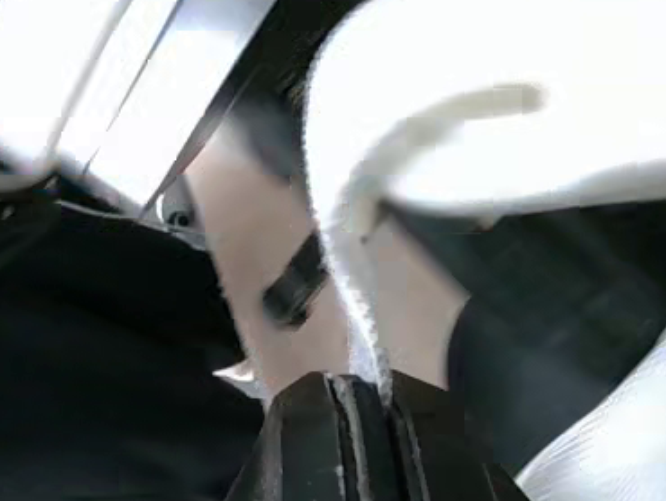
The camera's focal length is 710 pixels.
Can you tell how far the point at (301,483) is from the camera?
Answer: Estimated at 0.063 m.
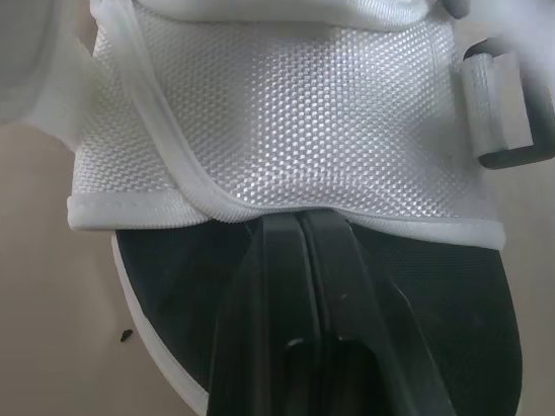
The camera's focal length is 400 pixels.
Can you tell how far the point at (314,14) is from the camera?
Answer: Estimated at 0.103 m.
